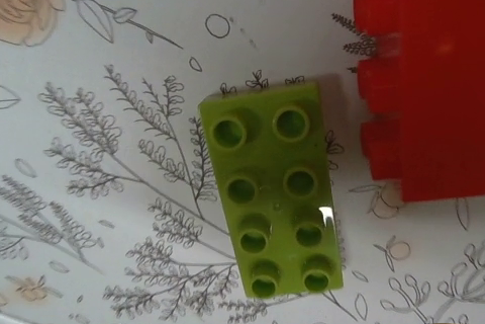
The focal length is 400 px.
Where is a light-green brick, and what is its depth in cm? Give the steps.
Location: (274, 193)
Endpoints: (222, 202), (330, 183)
Size in pixels = √((330 − 222)² + (202 − 183)²) = 110 px
Physical size ≈ 3.0 cm
Distance = focal length × physical size / size in pixels = 400 × 3.0 / 110 = 10.9 cm
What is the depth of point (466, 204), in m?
0.120
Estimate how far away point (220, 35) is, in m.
0.103
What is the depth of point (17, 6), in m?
0.102
